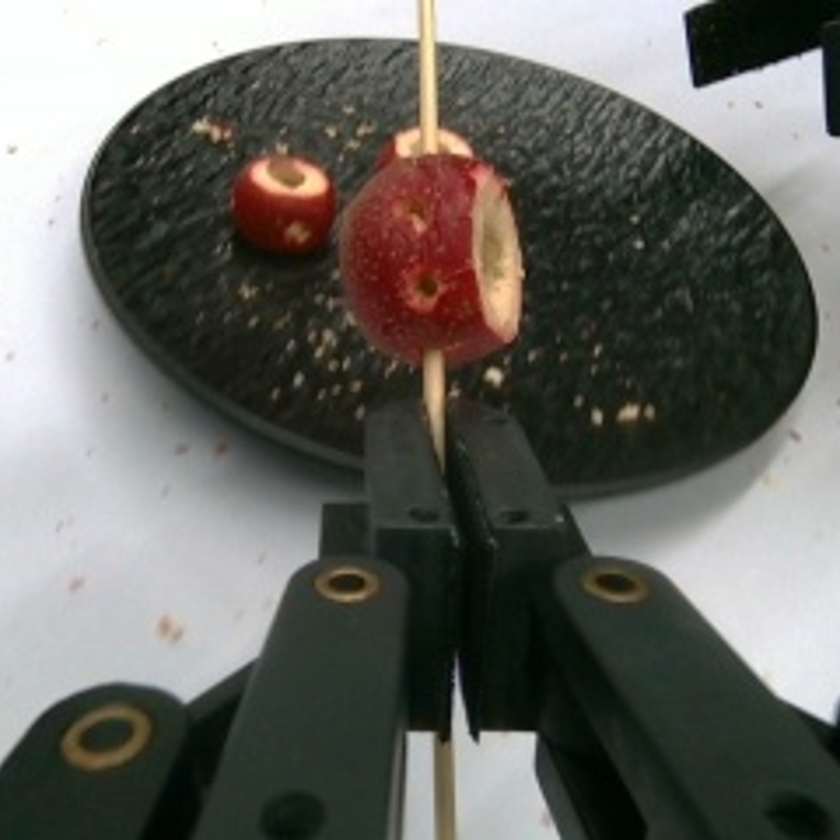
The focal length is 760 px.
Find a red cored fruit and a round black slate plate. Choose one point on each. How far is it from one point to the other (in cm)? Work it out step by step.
Red cored fruit: pixel (432, 250), depth ≈ 8.2 cm
Round black slate plate: pixel (652, 369), depth ≈ 19.7 cm
Gap in the image plane ≈ 7.0 cm
Depth gap = 19.7 - 8.2 = 11.5 cm
Distance = √(gap in the image plane² + depth gap²) = √(7.0² + 11.5²) = 13.5 cm
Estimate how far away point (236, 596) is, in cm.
15.7
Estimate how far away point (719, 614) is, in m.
0.167
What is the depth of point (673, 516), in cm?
18.4
